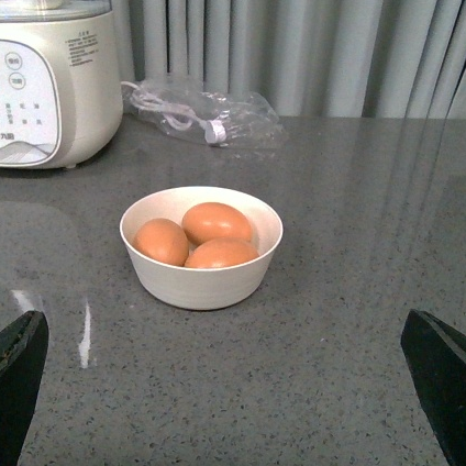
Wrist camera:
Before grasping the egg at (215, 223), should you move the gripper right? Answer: Yes.
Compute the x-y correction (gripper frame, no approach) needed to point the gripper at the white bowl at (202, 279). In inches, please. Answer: Right: 0.2 in; down: 3.9 in.
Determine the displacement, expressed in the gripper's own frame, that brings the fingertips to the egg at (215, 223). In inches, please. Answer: Right: 0.7 in; down: 4.0 in; forward: 8.7 in.
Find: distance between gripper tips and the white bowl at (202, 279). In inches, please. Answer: 7.1 in.
